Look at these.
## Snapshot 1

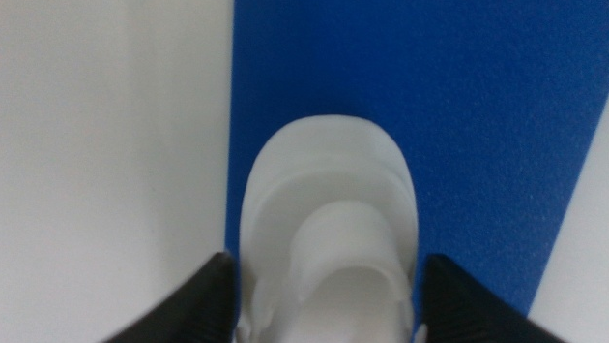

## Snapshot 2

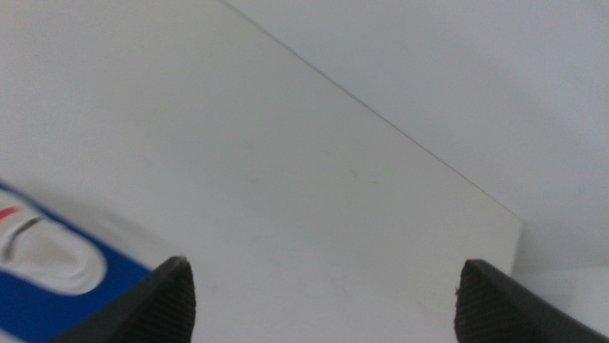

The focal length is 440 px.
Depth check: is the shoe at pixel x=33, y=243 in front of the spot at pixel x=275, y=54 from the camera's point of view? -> yes
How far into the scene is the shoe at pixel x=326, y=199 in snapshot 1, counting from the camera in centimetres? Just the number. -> 11.7
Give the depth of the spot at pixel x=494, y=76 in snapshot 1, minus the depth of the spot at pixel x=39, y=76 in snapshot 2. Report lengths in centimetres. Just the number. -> -29.0
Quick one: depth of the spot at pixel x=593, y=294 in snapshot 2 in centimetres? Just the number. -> 62.8
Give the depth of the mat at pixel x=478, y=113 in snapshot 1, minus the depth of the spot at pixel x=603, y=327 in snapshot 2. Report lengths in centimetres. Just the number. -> -47.0
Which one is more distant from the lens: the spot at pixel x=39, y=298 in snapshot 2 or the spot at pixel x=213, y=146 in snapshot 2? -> spot at pixel x=213, y=146 in snapshot 2
